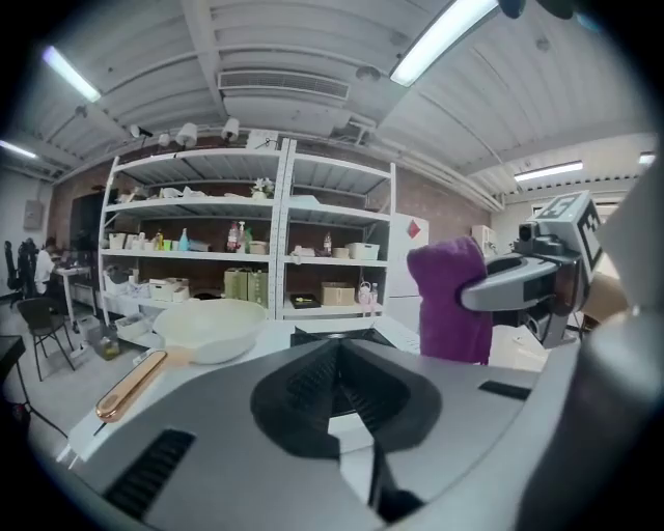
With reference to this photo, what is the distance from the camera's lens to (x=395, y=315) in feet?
5.095

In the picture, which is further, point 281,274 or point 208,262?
point 208,262

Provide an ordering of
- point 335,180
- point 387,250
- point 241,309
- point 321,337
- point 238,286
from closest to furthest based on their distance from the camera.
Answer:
point 321,337 → point 241,309 → point 238,286 → point 387,250 → point 335,180

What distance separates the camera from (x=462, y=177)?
204.4 cm

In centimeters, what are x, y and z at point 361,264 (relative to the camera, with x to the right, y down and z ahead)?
(22.8, 0.0, 134.9)

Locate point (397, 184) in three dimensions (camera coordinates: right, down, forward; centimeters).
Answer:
(97.1, -125.9, 219.0)

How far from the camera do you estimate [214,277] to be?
1558 millimetres

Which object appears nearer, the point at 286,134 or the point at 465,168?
the point at 286,134

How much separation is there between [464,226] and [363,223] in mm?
2594

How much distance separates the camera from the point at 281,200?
1.127 meters

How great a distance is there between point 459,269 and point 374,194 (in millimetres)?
2230

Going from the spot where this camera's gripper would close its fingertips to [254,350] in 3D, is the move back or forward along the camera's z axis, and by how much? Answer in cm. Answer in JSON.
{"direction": "forward", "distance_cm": 26.5}

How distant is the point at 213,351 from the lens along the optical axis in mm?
249

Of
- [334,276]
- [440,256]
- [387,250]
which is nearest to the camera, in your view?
[440,256]

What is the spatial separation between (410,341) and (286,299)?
1296 mm

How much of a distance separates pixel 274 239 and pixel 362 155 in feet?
6.103

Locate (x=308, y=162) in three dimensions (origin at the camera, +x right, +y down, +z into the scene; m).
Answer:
(-0.232, -0.901, 1.224)

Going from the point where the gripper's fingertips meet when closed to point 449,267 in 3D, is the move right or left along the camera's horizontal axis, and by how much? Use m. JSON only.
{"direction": "right", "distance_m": 0.095}

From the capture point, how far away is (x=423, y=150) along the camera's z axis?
206.2cm

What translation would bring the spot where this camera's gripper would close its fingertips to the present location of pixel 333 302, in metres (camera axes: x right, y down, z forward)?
(-0.022, 0.276, 1.253)

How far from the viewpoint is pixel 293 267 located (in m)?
1.798

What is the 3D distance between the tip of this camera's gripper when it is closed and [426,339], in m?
0.099

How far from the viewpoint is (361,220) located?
153.8cm

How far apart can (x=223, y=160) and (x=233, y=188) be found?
20.37 inches

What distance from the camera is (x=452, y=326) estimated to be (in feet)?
0.423

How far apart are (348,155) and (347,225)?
1052mm

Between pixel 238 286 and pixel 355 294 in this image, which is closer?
pixel 238 286
